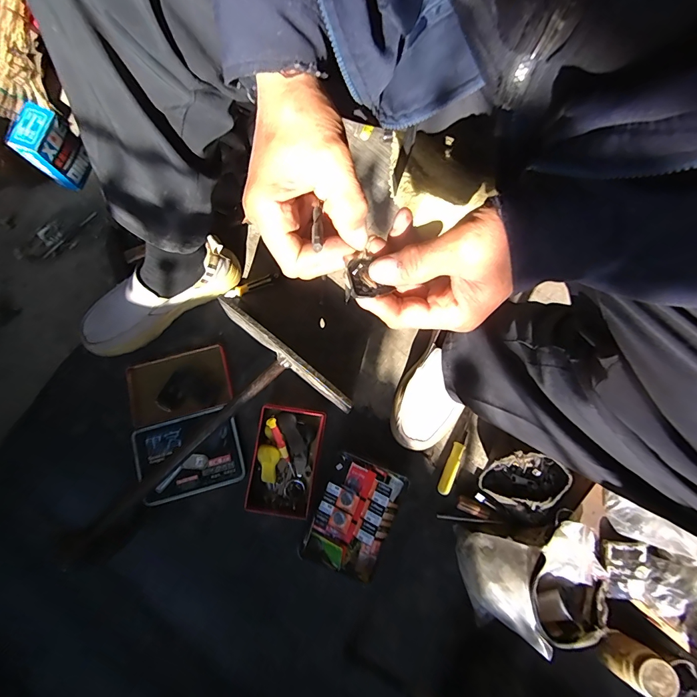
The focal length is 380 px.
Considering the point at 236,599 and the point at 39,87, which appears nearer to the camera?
the point at 236,599

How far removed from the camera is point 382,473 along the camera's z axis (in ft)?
1.792

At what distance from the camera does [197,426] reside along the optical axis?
0.588 m

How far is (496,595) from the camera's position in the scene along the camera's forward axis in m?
0.482

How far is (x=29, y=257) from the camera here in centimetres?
65.3

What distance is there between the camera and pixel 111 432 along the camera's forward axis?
1.903ft

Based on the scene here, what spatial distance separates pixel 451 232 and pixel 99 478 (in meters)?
0.595

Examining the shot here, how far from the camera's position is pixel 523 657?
523 mm

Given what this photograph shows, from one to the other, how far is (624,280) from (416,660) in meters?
0.556

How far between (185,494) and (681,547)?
2.111ft

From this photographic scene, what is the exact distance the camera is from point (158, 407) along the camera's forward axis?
0.593m

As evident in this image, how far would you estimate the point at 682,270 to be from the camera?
20.3 cm

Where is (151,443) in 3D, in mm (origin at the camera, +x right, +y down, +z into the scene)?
(-303, 146, 580)

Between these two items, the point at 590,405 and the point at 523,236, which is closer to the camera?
the point at 523,236

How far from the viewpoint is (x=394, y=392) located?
0.609 meters

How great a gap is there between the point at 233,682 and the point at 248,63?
28.54 inches

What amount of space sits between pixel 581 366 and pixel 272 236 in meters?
0.254

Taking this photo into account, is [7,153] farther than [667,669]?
Yes

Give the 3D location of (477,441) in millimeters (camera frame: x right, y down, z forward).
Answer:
(204, 147, 594)

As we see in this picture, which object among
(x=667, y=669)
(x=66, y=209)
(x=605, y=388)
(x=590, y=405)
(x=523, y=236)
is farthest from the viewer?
(x=66, y=209)

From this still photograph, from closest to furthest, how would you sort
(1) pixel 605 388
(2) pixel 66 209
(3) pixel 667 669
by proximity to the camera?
(1) pixel 605 388 → (3) pixel 667 669 → (2) pixel 66 209

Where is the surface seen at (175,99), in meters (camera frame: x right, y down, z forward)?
(-0.159, -0.229, 0.347)

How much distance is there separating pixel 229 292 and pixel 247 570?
0.442 metres
